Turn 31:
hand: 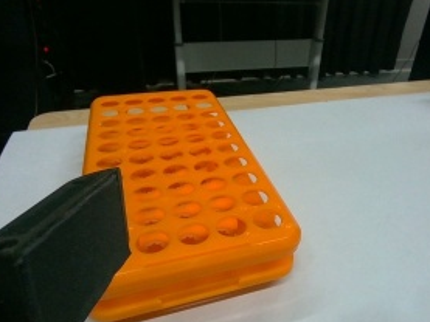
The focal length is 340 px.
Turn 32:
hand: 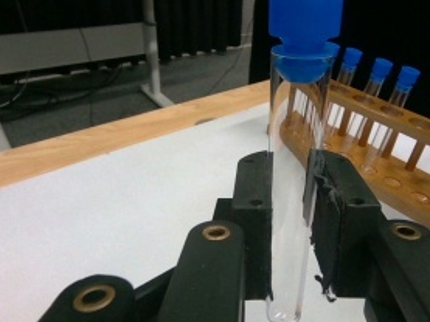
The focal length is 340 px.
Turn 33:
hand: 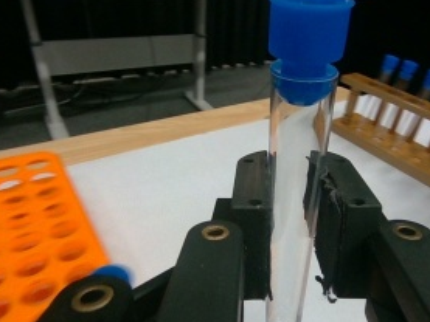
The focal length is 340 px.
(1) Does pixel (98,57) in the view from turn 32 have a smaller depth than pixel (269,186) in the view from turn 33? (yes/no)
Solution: no
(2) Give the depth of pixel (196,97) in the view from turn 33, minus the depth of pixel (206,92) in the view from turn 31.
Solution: 162.0cm
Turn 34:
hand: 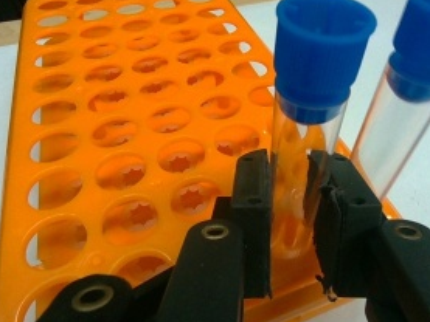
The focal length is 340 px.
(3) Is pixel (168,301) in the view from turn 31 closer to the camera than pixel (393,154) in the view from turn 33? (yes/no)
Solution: yes
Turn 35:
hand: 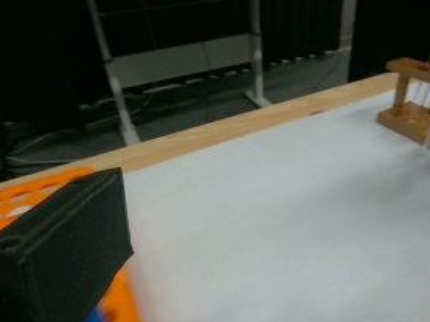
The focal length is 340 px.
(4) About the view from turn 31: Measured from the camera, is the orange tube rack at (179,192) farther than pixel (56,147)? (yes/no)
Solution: no
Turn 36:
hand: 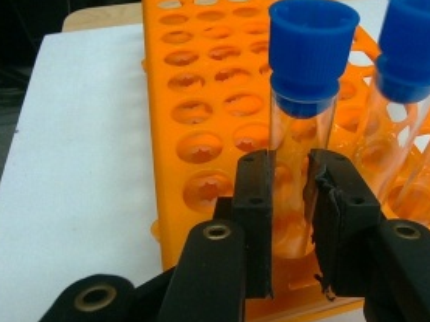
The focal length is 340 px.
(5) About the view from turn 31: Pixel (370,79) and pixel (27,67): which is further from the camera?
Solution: pixel (370,79)
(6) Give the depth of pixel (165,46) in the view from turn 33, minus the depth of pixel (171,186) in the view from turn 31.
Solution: 157.7cm
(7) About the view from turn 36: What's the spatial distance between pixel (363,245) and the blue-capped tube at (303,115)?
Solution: 3.1cm
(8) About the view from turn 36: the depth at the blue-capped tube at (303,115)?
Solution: 6.6cm
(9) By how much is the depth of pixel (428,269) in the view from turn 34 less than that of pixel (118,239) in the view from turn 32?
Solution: 22.9cm
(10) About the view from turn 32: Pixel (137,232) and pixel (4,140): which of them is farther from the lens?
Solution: pixel (4,140)
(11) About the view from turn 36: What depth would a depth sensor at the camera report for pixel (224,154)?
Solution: 13.3cm
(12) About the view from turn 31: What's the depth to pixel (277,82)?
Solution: 231.2cm
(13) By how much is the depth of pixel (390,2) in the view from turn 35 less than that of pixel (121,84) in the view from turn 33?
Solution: 95.4cm
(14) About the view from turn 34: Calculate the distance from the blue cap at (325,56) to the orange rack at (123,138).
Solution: 11.4cm
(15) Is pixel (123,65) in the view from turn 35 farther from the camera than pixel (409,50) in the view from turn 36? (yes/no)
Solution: yes
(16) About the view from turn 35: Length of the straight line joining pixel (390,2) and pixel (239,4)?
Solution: 102.9cm
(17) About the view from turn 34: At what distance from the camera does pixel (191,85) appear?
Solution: 17.1cm
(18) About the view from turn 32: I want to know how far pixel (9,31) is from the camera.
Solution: 168.0cm
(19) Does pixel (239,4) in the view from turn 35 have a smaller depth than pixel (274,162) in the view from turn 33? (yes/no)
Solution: no
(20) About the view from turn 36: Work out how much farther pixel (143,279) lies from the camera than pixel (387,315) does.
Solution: 9.0cm
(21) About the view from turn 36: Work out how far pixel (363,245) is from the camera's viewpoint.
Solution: 6.9cm
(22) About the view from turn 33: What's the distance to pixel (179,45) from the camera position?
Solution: 183.7cm
